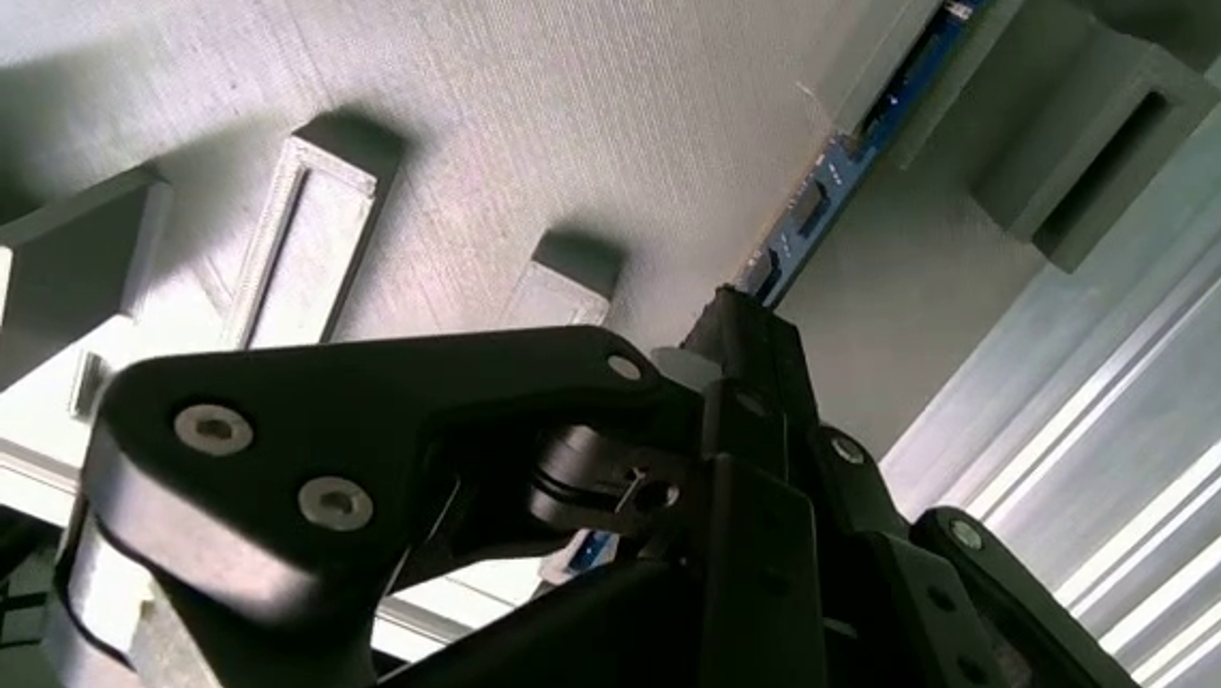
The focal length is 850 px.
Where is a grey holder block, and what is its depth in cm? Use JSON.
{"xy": [1121, 112], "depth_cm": 13.1}
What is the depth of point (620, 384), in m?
0.112
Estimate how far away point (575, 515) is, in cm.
11.2
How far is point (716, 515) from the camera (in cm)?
9.2
